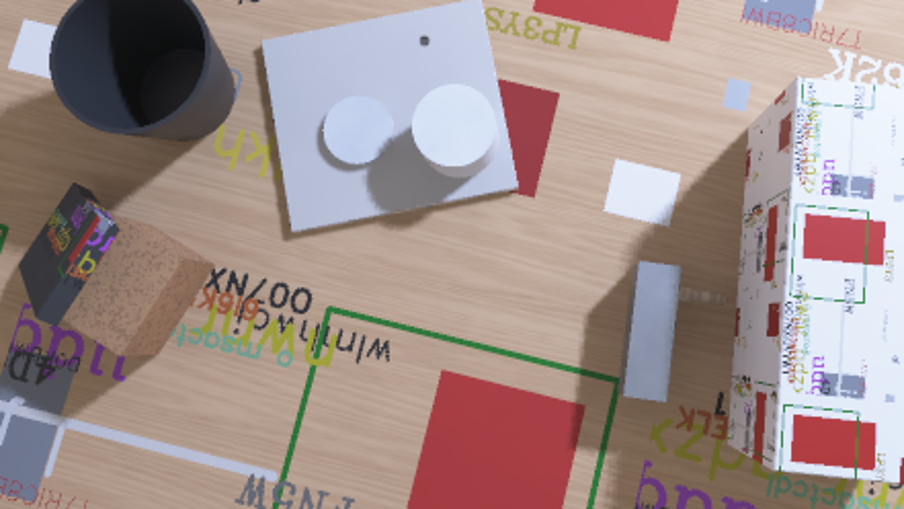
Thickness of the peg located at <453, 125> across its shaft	0.049 meters
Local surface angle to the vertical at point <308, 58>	90°
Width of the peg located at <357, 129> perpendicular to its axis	0.042 meters
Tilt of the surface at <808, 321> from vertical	90°
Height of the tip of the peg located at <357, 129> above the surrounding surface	0.006 meters
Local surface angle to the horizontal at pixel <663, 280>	0°
